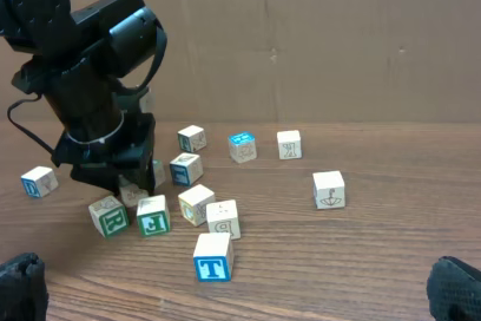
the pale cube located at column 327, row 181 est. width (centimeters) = 3.2
